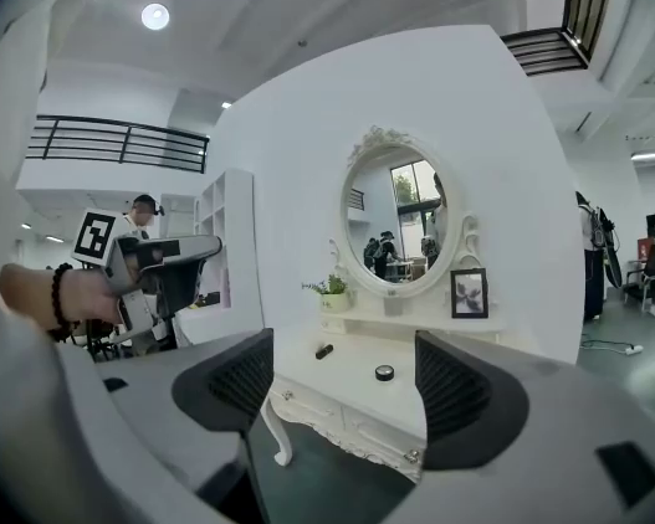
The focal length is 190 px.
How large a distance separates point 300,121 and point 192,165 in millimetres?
3154

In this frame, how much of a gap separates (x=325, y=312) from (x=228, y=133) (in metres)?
2.745

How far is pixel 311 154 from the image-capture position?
101.5cm

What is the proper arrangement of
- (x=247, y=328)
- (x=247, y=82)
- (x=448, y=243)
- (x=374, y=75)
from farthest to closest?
(x=247, y=82) → (x=247, y=328) → (x=374, y=75) → (x=448, y=243)

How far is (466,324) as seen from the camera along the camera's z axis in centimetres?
45.9

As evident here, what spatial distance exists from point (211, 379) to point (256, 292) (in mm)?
1665

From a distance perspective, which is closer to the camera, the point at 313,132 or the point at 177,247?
the point at 177,247

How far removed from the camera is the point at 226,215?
1.416m

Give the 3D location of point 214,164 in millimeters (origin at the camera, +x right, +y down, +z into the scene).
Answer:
(-1812, -1491, 2515)

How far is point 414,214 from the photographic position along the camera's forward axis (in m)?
0.679

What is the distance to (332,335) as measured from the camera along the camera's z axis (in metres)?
0.780

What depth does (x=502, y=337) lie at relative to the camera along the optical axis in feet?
1.262

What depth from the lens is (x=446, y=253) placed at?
22.22 inches

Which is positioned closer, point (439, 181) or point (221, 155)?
point (439, 181)

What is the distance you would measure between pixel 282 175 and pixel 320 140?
15.68 inches

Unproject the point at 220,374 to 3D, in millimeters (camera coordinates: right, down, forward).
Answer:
(-37, 39, 56)

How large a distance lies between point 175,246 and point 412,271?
0.729m

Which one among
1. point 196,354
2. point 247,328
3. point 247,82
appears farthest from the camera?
point 247,82

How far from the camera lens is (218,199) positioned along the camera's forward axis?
152.5 cm

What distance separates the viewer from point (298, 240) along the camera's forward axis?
1150 millimetres

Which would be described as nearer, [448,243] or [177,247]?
[177,247]

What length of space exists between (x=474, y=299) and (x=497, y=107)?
70.1cm

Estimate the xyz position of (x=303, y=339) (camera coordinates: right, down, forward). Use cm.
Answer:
(-10.3, 33.1, 77.8)
